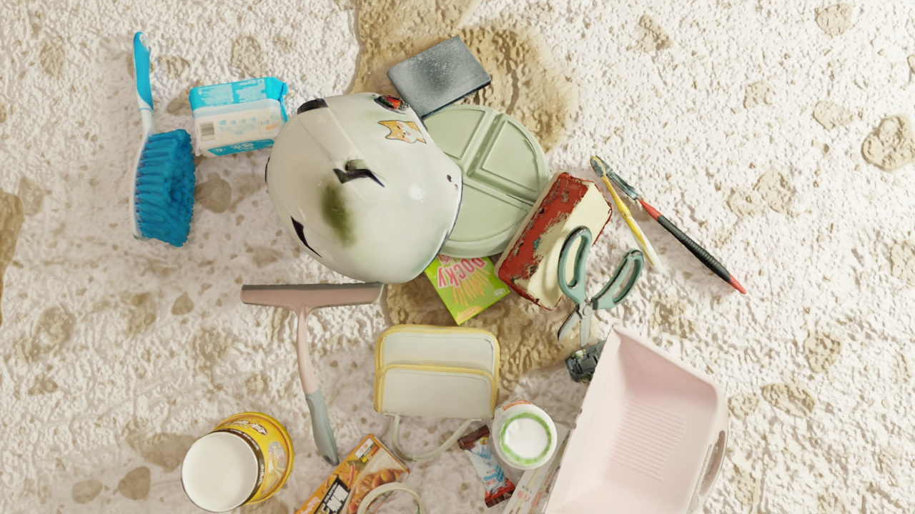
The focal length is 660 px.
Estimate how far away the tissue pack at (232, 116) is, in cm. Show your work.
Edges: (192, 116), (287, 116)
Actual span ≈ 13.1 cm
Span in the image = 287 − 192 = 95 px
Depth = focal length × actual span ÷ span in the image = 660 × 13.1 ÷ 95 = 91.0 cm
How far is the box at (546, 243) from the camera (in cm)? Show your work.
Edges: (591, 181), (519, 295)
Actual span ≈ 17.4 cm
Span in the image = √((591 − 519)² + (295 − 181)²) = 135 px
Depth = focal length × actual span ÷ span in the image = 660 × 17.4 ÷ 135 = 85.1 cm
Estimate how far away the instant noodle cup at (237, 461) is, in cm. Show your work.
Edges: (182, 461), (293, 460)
Actual span ≈ 13.9 cm
Span in the image = √((293 − 182)² + (461 − 460)²) = 111 px
Depth = focal length × actual span ÷ span in the image = 660 × 13.9 ÷ 111 = 82.6 cm
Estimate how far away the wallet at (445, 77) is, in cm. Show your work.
Edges: (401, 97), (475, 58)
Actual span ≈ 11.8 cm
Span in the image = √((475 − 401)² + (97 − 58)²) = 84 px
Depth = focal length × actual span ÷ span in the image = 660 × 11.8 ÷ 84 = 92.7 cm
